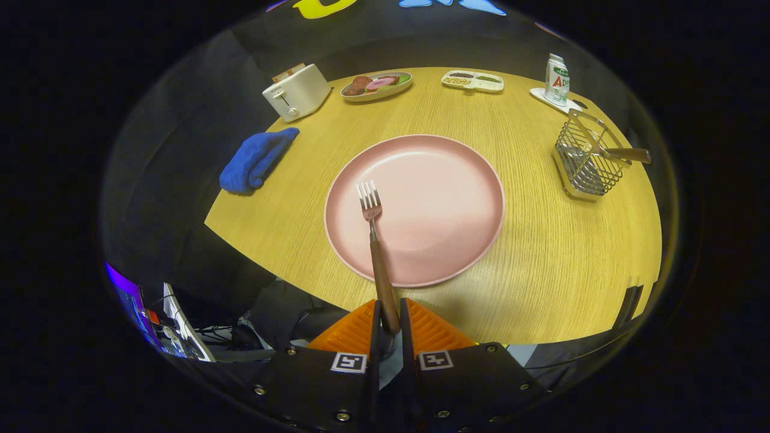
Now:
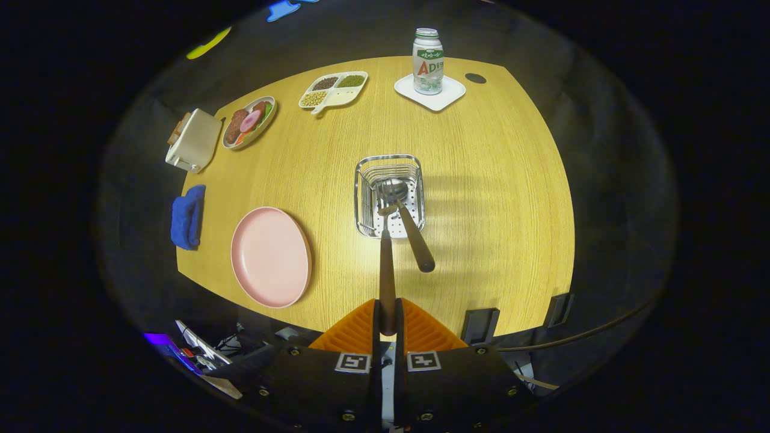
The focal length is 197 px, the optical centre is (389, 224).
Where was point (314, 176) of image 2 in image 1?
[480, 131]
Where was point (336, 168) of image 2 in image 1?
[504, 131]
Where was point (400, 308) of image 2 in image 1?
on the gripper
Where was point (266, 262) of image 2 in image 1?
[397, 208]
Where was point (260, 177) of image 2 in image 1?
[397, 124]
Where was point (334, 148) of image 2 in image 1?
[495, 116]
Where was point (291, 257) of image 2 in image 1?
[452, 202]
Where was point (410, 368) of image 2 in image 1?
on the gripper
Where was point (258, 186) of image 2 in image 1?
[394, 130]
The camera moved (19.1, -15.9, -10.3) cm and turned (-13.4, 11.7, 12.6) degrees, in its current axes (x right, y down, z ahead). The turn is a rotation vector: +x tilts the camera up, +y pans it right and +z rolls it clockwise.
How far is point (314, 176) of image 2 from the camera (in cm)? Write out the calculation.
Match in image 1: (480, 131)
Lens distortion: too large to triangulate
Depth by eye ≈ 34.5 cm
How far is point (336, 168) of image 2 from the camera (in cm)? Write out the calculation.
Match in image 1: (504, 131)
Lens distortion: too large to triangulate
Depth by eye ≈ 34.0 cm
